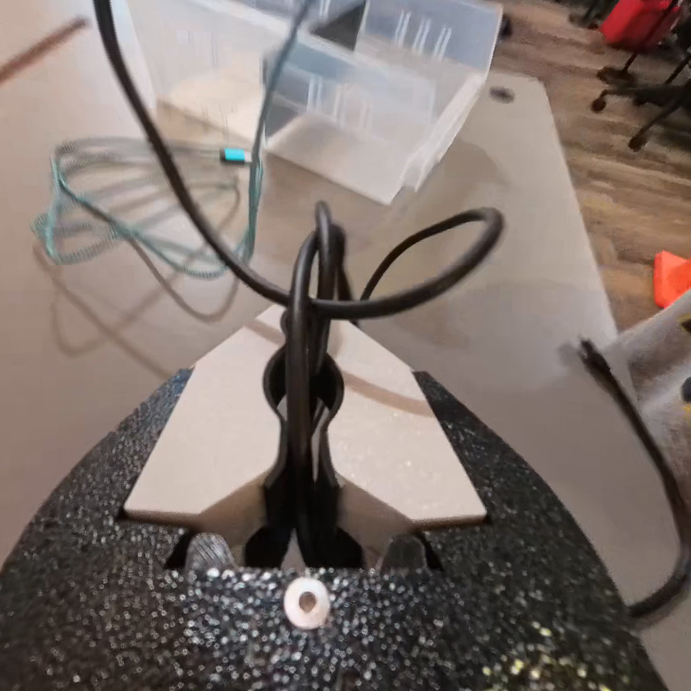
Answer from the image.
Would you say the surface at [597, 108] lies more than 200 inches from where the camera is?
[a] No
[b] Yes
[a]
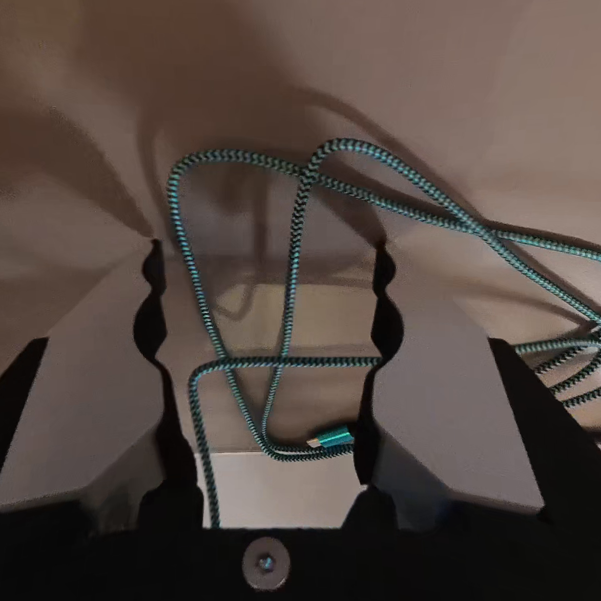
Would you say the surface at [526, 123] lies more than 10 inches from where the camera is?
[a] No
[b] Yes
[a]
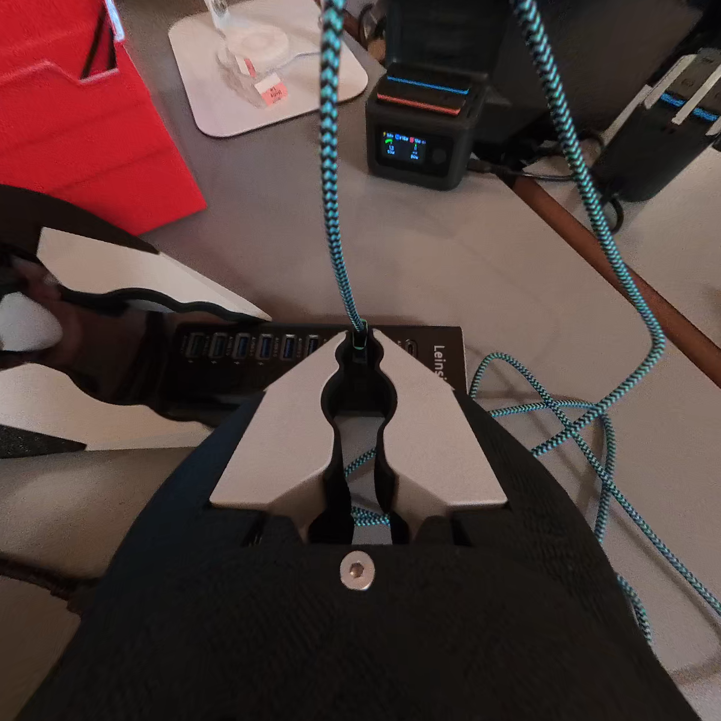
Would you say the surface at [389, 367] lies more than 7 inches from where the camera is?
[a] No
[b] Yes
[a]
